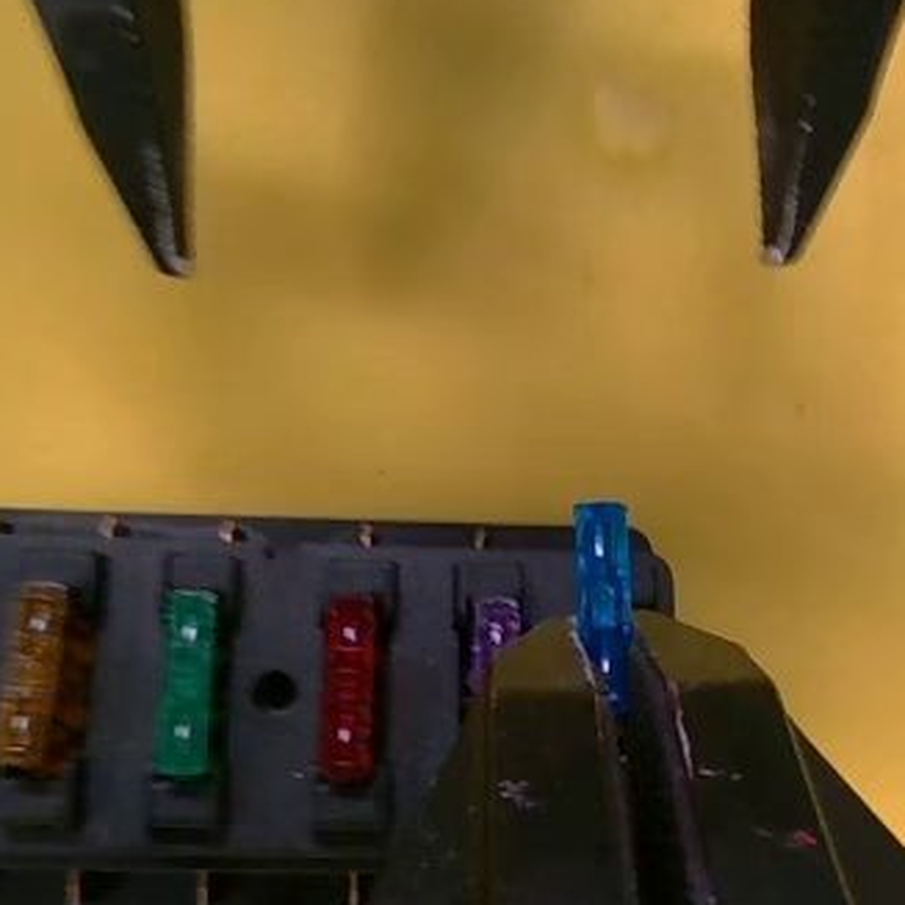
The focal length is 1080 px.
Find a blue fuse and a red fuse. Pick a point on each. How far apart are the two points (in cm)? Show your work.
Blue fuse: pixel (601, 524), depth ≈ 10.4 cm
Red fuse: pixel (350, 629), depth ≈ 12.1 cm
Difference across the image ≈ 2.9 cm
Depth difference = 12.1 - 10.4 = 1.7 cm
Distance = sqrt(difference across the image^2 + depth difference^2) = sqrt(2.9^2 + 1.7^2) = 3.4 cm
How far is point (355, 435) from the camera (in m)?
0.15
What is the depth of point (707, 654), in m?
0.08
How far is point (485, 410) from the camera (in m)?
0.16
